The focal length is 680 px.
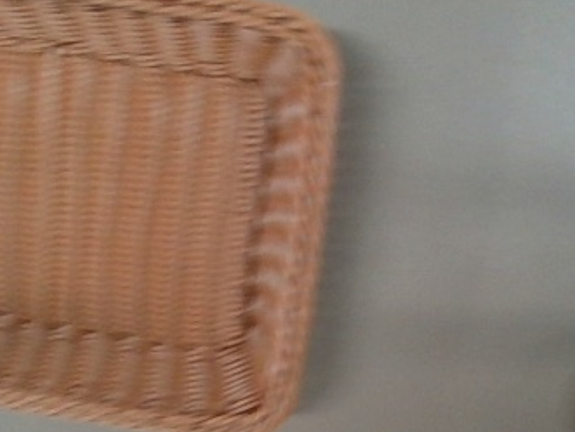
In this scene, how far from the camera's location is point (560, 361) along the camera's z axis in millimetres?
433

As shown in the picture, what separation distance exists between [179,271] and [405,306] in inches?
5.82

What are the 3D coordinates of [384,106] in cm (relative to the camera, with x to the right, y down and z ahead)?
(6.0, -6.6, 41.7)

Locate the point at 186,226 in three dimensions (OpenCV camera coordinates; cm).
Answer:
(-6.3, 0.8, 43.3)

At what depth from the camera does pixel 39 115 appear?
432 mm

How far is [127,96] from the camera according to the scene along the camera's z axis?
42.7cm

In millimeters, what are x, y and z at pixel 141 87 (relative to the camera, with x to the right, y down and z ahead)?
(-87, -76, 426)

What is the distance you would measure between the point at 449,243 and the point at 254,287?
0.418 ft

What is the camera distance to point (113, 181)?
0.43m

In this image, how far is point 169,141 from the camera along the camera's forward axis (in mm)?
428

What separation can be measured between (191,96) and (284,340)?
0.16m

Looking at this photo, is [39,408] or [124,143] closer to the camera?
[39,408]

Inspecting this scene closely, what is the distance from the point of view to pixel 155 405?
1.324 ft

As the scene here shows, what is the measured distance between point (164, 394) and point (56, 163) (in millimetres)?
159

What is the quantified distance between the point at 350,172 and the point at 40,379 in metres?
0.23

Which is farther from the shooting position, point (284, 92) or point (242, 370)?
point (242, 370)

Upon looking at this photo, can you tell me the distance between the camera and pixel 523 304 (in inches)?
16.87

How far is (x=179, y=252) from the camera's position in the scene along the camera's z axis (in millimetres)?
436

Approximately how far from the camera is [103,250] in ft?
1.45

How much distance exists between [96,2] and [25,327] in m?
0.21

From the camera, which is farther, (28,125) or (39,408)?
(28,125)
